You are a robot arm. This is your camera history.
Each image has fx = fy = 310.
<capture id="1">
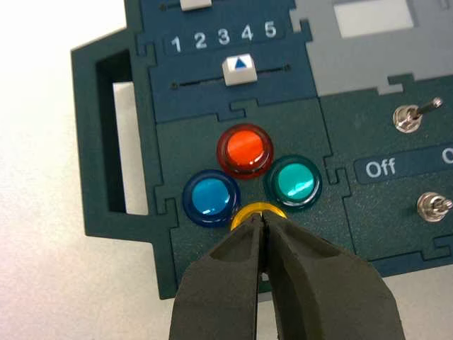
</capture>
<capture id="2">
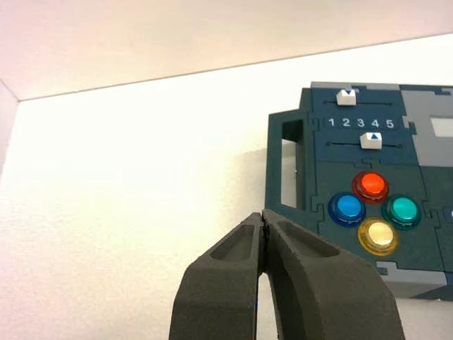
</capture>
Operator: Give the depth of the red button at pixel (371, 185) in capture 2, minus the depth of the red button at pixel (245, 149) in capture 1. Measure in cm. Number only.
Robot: 9.8
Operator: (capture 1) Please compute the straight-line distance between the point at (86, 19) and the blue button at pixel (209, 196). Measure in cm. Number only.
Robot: 23.9
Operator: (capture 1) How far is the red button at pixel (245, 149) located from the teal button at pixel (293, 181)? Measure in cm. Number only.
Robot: 3.2
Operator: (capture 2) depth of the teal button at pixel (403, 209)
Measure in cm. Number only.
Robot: 25.4
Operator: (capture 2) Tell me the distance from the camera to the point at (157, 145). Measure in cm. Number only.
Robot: 42.6
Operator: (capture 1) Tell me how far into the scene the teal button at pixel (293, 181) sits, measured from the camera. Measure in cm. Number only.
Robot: 16.6
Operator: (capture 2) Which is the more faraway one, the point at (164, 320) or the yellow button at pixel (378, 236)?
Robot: point at (164, 320)
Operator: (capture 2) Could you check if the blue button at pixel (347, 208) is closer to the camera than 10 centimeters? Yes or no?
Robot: no
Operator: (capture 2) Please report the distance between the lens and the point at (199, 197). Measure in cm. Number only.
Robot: 38.1
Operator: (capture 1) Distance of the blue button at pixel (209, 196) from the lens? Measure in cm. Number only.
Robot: 16.6
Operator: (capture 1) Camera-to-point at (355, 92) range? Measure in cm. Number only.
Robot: 18.3
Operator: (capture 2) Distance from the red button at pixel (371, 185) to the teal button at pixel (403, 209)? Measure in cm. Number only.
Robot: 3.2
